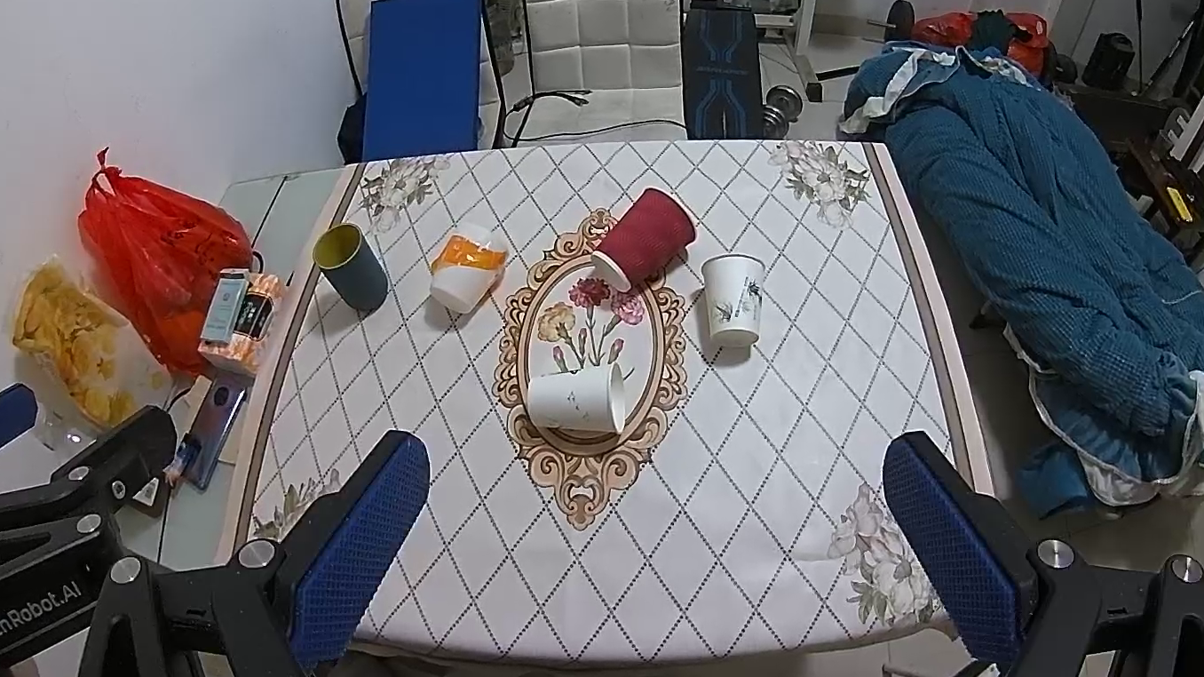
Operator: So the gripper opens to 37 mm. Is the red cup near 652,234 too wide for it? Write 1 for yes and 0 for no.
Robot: 1
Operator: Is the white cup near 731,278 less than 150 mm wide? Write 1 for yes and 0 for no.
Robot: 1
